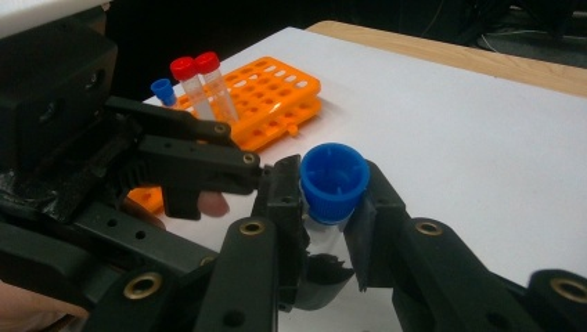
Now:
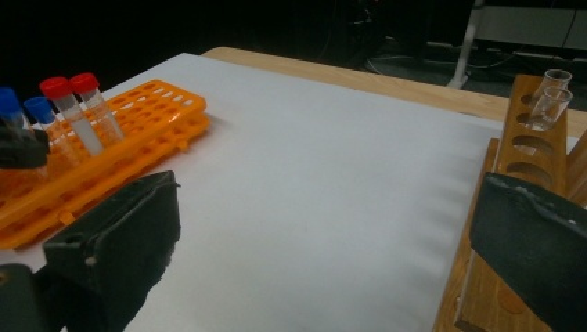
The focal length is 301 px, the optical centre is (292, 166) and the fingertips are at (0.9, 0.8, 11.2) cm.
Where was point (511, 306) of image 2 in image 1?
out of view
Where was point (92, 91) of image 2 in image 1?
[215, 71]
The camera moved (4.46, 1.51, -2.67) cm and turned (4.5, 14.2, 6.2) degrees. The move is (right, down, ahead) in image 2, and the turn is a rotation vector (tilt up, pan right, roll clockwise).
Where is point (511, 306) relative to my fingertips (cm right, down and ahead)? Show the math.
Same point in image 1: out of view, so can't triangulate
Depth by eye ≈ 12.4 cm
Right of the camera = (x − centre x) × depth / focal length = (511 − 292) × 12.4 / 301 = 9.0 cm
Down from the camera = (y − centre y) × depth / focal length = (306 − 166) × 12.4 / 301 = 5.8 cm
From the fingertips = (right, down, depth) − fingertips = (9.0, 5.8, 12.4) − (0.9, 0.8, 11.2) = (8.1, 5.0, 1.2) cm
Between the fingers? no
